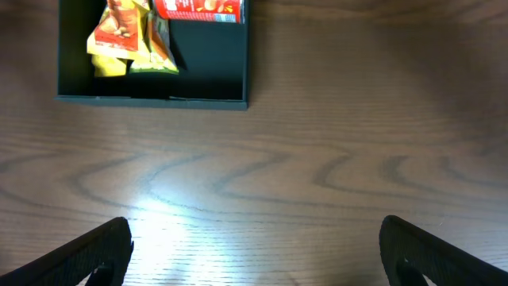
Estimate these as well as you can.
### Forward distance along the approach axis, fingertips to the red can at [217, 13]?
Close to 253 mm.

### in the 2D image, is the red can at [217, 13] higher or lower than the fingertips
In the 2D image, the red can at [217, 13] appears higher than the fingertips.

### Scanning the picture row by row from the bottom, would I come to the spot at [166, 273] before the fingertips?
Yes.

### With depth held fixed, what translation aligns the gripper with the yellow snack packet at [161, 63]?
Roughly 110 mm to the left and 29 mm up.

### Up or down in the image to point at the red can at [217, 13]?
Head up to aim at the red can at [217, 13].

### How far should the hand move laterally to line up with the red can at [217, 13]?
Best guess: 40 mm to the left.

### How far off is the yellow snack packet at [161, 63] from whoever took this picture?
It's roughly 310 mm from the lens.

